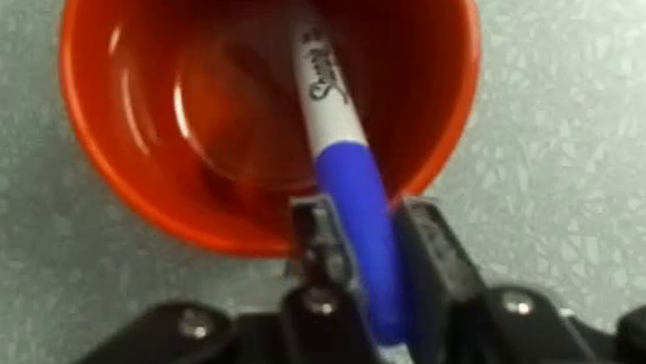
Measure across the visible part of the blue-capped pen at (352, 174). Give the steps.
Physical size ≈ 1.2 cm
Opposite edges: (318, 187), (376, 165)
Size in the image = √((376 - 318)² + (187 - 165)²) = 62 px
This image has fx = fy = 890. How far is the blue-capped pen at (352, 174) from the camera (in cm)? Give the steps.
Depth = focal length × physical size / size in the image = 890 × 1.2 / 62 = 17.2 cm
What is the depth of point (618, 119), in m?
0.257
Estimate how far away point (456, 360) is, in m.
0.134
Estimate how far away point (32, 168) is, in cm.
28.1
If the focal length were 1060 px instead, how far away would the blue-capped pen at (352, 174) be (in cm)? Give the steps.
Depth = focal length × physical size / size in the image = 1060 × 1.2 / 62 = 20.5 cm
